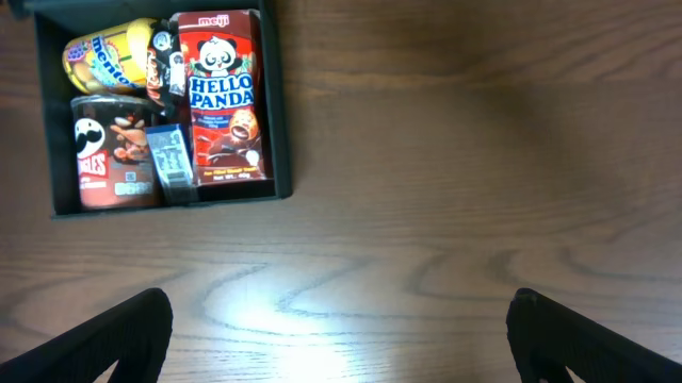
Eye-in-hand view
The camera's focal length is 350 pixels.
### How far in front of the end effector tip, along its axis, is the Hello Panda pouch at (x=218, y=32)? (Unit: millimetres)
roughly 233 millimetres

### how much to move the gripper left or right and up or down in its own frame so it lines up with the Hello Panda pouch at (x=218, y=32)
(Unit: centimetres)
left by 9.8 centimetres, then up by 7.2 centimetres

